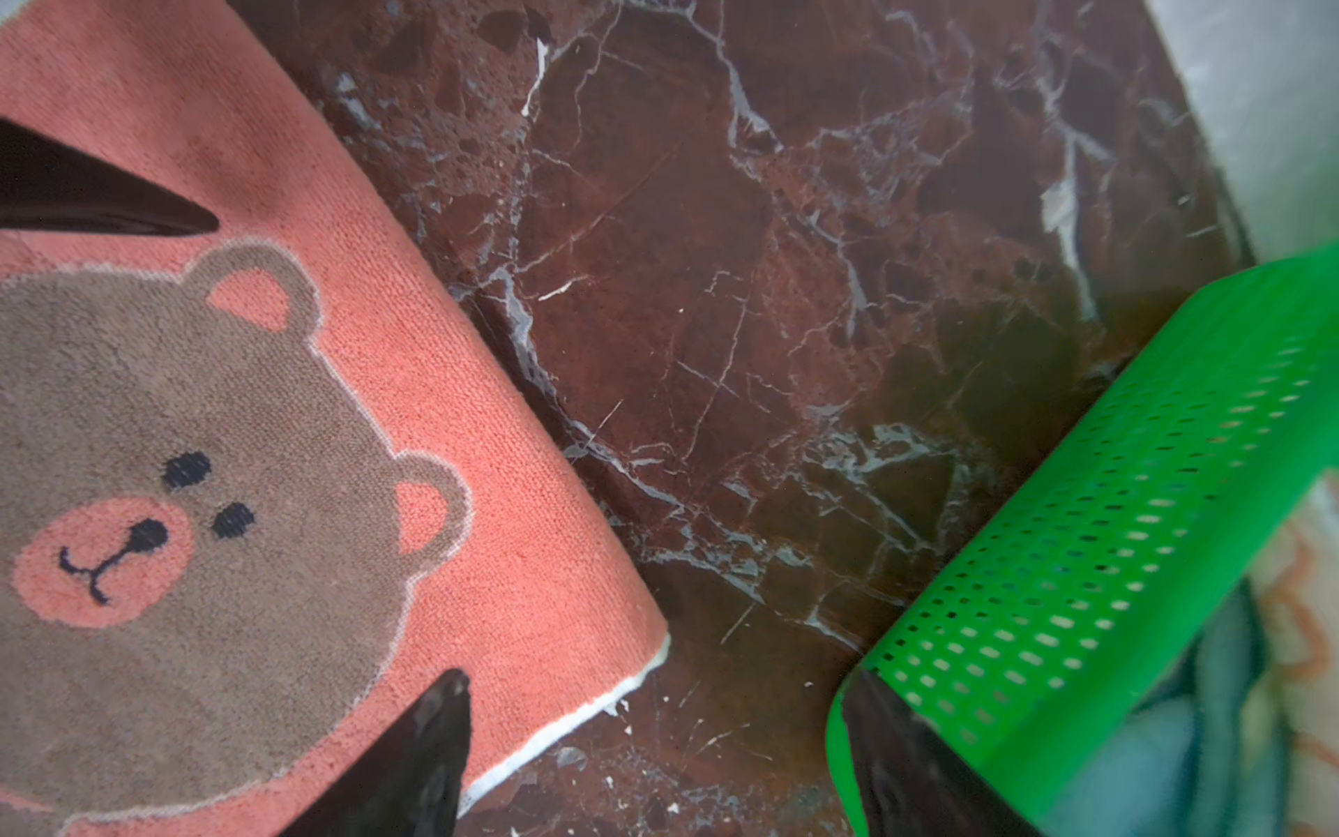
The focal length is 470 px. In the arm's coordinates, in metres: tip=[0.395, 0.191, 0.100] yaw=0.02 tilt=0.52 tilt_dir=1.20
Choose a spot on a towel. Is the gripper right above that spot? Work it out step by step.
Towel: at (300, 518)
Spot straight below the gripper: (602, 577)
Offset right in the image ~ -0.101 m
Offset up in the image ~ 0.021 m
Image right, in the arm's axes = (cos(yaw), sin(yaw)) = (cos(0.02), sin(0.02)) = (1.000, 0.020)
Image up, in the arm's axes = (-sin(yaw), cos(yaw)) = (-0.020, 1.000)
Move = offset right * image right + offset up * image up = -0.101 * (1.000, 0.020) + 0.021 * (-0.020, 1.000) = (-0.101, 0.019) m
Target = tip + move = (0.395, 0.191) + (-0.101, 0.019) = (0.294, 0.210) m
Length of the move = sqrt((-0.101)**2 + 0.019**2) = 0.103 m
Lined up (within 0.02 m)? 0.103 >= 0.02, so no
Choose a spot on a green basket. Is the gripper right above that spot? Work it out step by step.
Green basket: at (1076, 597)
Spot straight below the gripper: (602, 577)
Offset right in the image ~ 0.142 m
Offset up in the image ~ 0.000 m
Image right, in the arm's axes = (cos(yaw), sin(yaw)) = (cos(0.02), sin(0.02)) = (1.000, 0.020)
Image up, in the arm's axes = (-sin(yaw), cos(yaw)) = (-0.020, 1.000)
Move = offset right * image right + offset up * image up = 0.142 * (1.000, 0.020) + 0.000 * (-0.020, 1.000) = (0.142, 0.003) m
Target = tip + move = (0.395, 0.191) + (0.142, 0.003) = (0.537, 0.194) m
Length of the move = sqrt(0.142**2 + 0.003**2) = 0.142 m
Lined up (within 0.02 m)? 0.142 >= 0.02, so no
